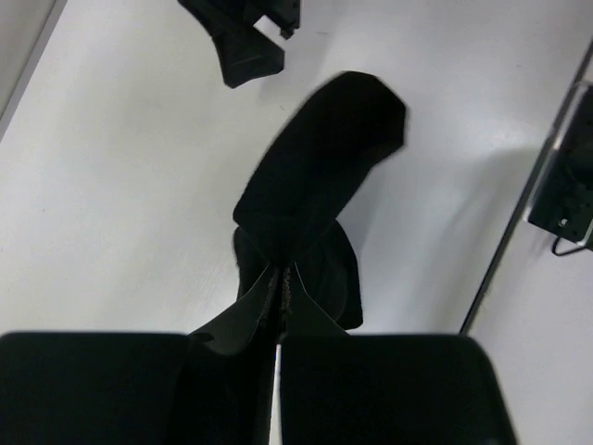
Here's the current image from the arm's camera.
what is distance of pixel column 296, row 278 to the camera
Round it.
around 12 cm
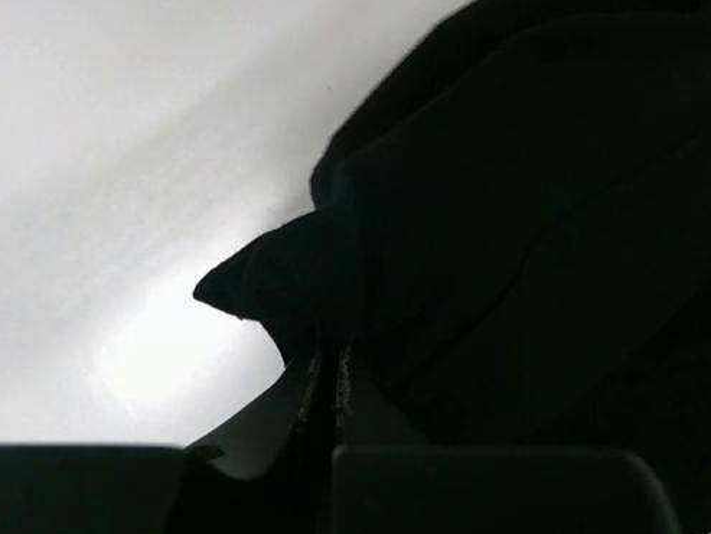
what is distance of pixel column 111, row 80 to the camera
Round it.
around 27 cm
